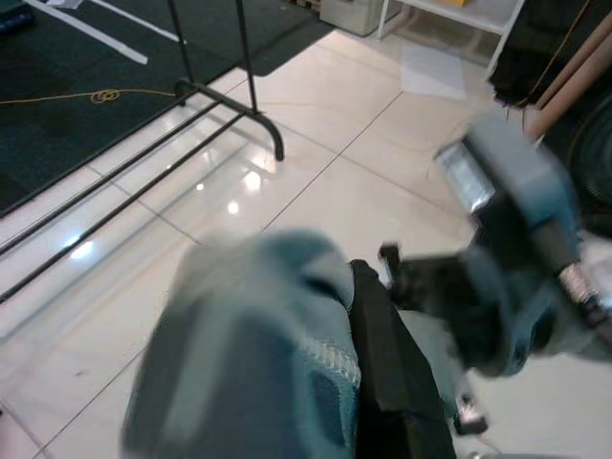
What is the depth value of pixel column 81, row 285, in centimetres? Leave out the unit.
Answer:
95.7
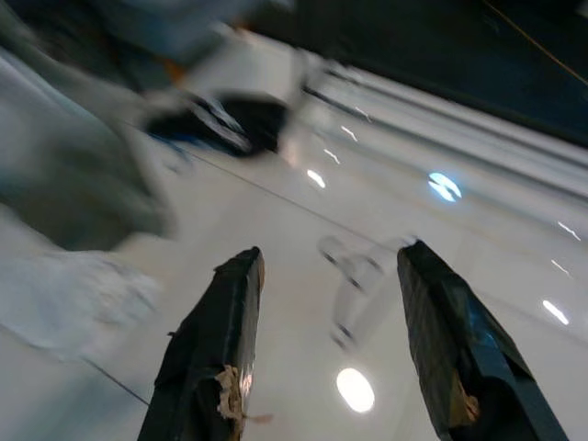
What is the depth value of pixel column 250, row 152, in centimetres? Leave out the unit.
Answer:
104.0
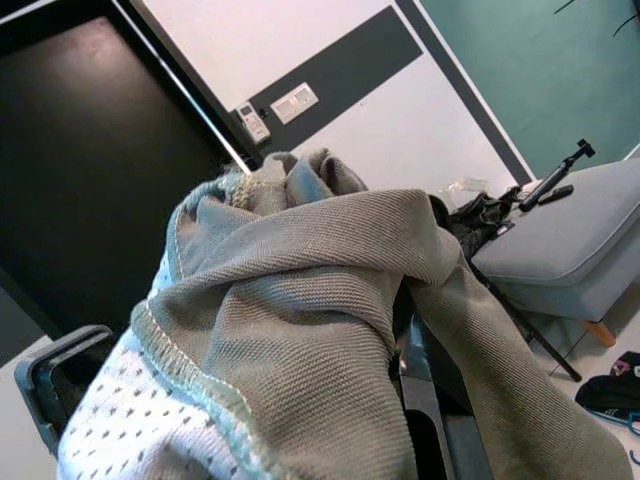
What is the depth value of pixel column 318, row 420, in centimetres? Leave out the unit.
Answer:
6.1
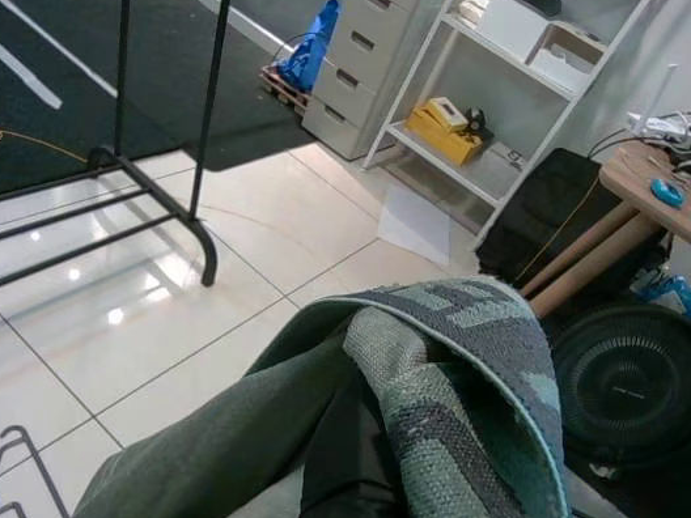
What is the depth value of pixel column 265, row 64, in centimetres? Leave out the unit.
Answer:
218.5
